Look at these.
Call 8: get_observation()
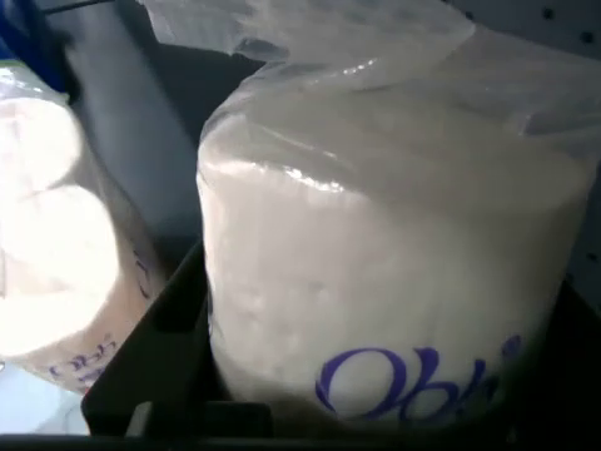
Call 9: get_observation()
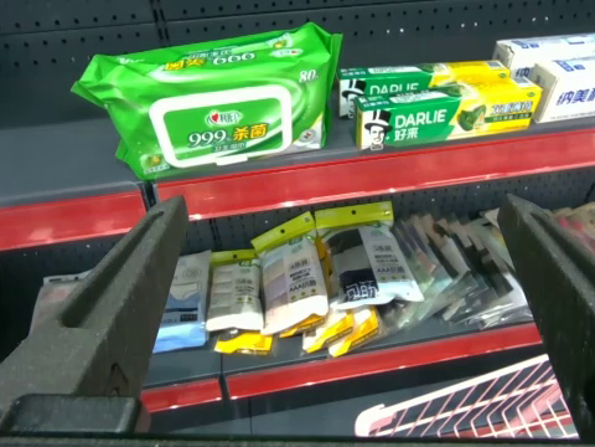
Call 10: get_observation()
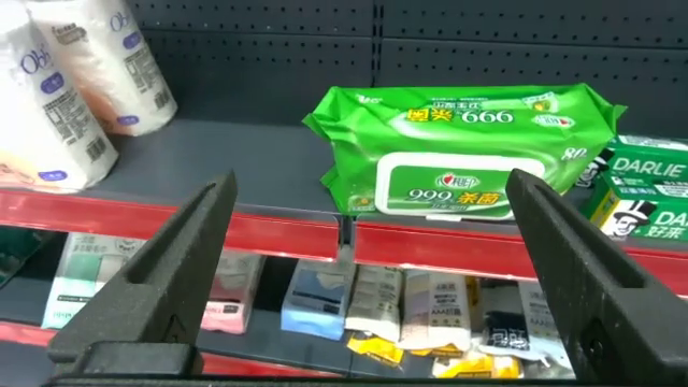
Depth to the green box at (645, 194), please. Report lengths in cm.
27.2
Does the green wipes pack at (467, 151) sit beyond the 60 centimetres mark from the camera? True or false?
False
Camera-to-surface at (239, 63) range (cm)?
52.6
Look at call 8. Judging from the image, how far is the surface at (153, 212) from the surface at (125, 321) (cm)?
21.1
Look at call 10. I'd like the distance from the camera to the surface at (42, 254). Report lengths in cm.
76.7
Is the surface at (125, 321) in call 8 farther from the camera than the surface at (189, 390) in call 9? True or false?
False
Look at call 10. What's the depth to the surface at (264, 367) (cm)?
64.7
